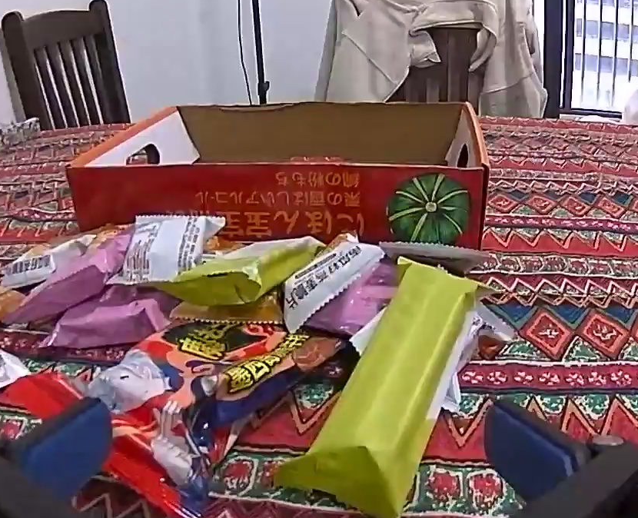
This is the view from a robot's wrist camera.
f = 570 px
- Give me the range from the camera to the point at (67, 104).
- Approx. 113.3 cm
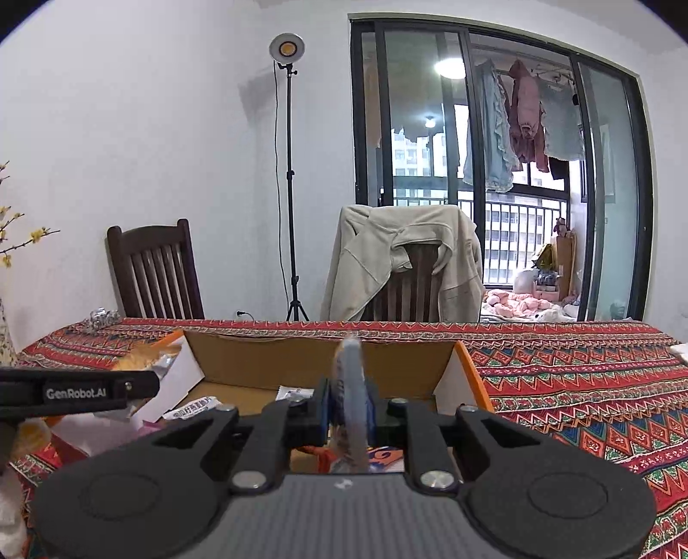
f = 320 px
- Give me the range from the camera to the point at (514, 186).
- Approx. 308.1 cm
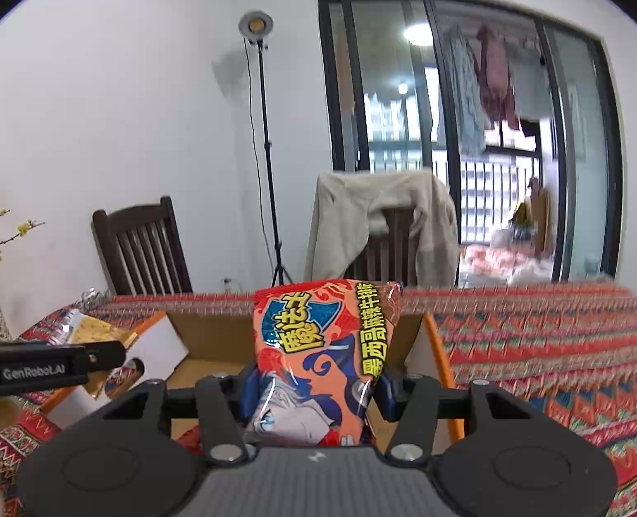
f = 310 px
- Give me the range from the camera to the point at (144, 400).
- Approx. 7.2 cm
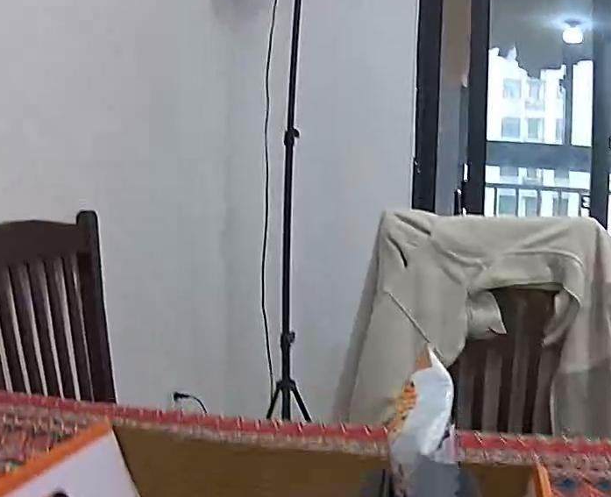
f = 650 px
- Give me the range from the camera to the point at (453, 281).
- Approx. 116.9 cm
